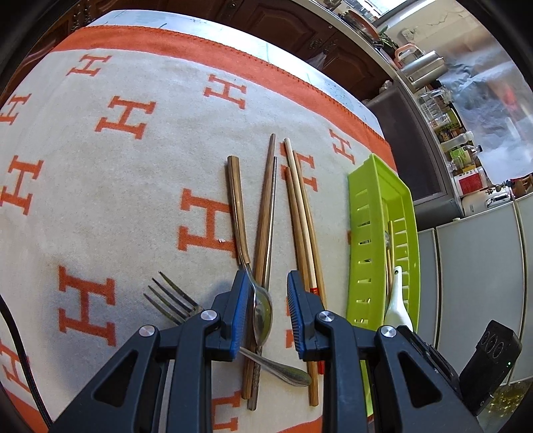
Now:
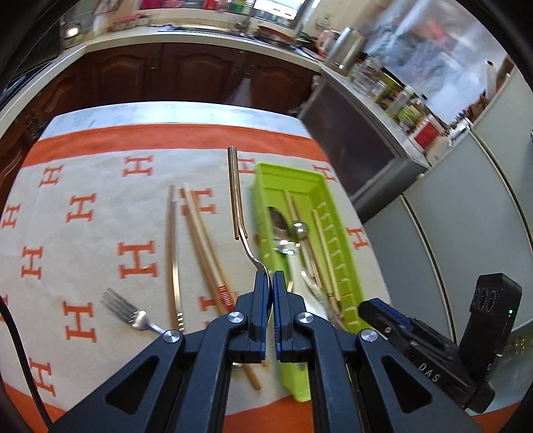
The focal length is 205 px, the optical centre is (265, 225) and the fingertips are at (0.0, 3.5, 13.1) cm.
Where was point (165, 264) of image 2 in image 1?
[253, 242]
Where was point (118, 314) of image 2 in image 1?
[164, 310]
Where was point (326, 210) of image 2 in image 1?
[404, 226]
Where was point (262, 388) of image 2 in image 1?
[318, 404]
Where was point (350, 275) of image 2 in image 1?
[410, 299]
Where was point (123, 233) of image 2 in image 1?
[193, 175]
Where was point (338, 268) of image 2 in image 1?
[404, 288]
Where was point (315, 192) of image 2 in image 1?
[395, 203]
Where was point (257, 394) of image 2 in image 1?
[310, 410]
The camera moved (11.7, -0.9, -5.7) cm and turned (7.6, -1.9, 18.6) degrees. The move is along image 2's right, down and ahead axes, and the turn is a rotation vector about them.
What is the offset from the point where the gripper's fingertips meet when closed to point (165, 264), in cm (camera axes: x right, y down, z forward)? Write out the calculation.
In image 1: (253, 242)
Lens distortion: too large to triangulate
Depth ≈ 21.0 cm
Right of the camera ≈ -11.3 cm
Down from the camera ≈ 4.4 cm
From the fingertips = (right, down, depth) - fingertips = (-11.3, 4.4, 21.0) - (0.0, 3.5, 13.1) = (-11.3, 0.9, 7.9) cm
Between the fingers? no
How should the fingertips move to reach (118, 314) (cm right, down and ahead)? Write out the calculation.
In image 1: (164, 310)
Lens distortion: too large to triangulate
Depth ≈ 16.2 cm
Right of the camera ≈ -15.6 cm
Down from the camera ≈ 9.5 cm
From the fingertips = (right, down, depth) - fingertips = (-15.6, 9.5, 16.2) - (0.0, 3.5, 13.1) = (-15.6, 6.0, 3.1) cm
Between the fingers? no
